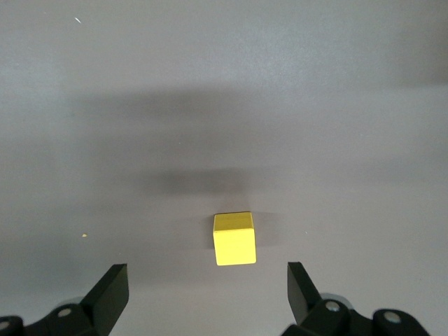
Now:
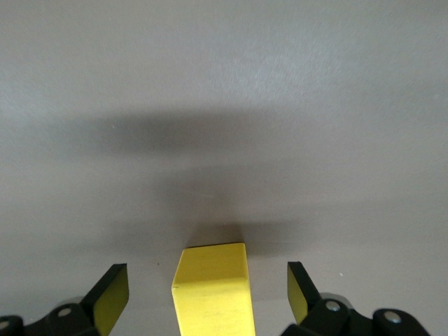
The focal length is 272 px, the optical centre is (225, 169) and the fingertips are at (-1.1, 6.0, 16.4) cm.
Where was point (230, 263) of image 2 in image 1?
[244, 221]
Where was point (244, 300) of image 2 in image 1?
[251, 239]
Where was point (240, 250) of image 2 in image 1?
[249, 215]
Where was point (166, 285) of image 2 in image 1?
[206, 235]
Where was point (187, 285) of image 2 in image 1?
[222, 231]
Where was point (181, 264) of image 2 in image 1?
[216, 222]
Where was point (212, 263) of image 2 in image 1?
[233, 221]
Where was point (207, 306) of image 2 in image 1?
[232, 242]
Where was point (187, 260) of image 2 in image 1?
[219, 220]
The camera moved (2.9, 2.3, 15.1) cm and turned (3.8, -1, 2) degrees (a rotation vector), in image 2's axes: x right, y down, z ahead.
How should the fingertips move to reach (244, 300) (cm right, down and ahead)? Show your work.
Match in image 1: (251, 239)
Lens distortion: small
Without the rotation = (251, 239) rotated by (-3.8, 1, -2) degrees = (259, 258)
Disparity in y = 258 - 300 = -42 px
Pixels from centre = 258 - 169 = 89 px
Depth = (focal length * move down - pixels from centre * move ahead) / disparity = (272 * 2.3 - 89 * 15.1) / (-42) = (625.6 - 1343.9) / (-42) = -718.3 / (-42) = 17.1 cm
Right of the camera = (x - centre x) * depth / focal length = (244 - 225) * 17.1 / 272 = 1.2 cm
Down from the camera = (y - centre y) * depth / focal length = (300 - 169) * 17.1 / 272 = 8.2 cm
From the fingertips = (right, down, depth) - fingertips = (1.2, 8.2, 17.1) - (-1.1, 6.0, 16.4) = (2.3, 2.2, 0.7) cm
Is that point where the fingertips would close? no
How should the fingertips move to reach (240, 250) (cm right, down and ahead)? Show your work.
Match in image 1: (249, 215)
Lens distortion: small
Without the rotation = (249, 215) rotated by (-3.8, 1, -2) degrees = (256, 233)
Disparity in y = 233 - 250 = -17 px
Pixels from centre = 233 - 169 = 64 px
Depth = (focal length * move down - pixels from centre * move ahead) / disparity = (272 * 2.3 - 64 * 15.1) / (-17) = (625.6 - 966.4) / (-17) = -340.8 / (-17) = 20.0 cm
Right of the camera = (x - centre x) * depth / focal length = (240 - 225) * 20.0 / 272 = 1.1 cm
Down from the camera = (y - centre y) * depth / focal length = (250 - 169) * 20.0 / 272 = 6.0 cm
From the fingertips = (right, down, depth) - fingertips = (1.1, 6.0, 20.0) - (-1.1, 6.0, 16.4) = (2.2, 0.0, 3.6) cm
Is that point where the fingertips would close? no
